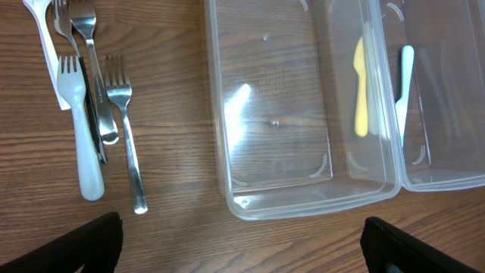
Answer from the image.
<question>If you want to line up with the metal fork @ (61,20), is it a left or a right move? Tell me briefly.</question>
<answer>Hmm, left.</answer>
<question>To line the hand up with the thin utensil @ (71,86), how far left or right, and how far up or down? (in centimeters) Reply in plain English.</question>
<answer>18.1 centimetres to the left and 0.7 centimetres up in the tool frame.</answer>
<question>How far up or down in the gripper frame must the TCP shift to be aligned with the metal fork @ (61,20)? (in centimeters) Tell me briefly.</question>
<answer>Estimate: 7.0 centimetres up.</answer>
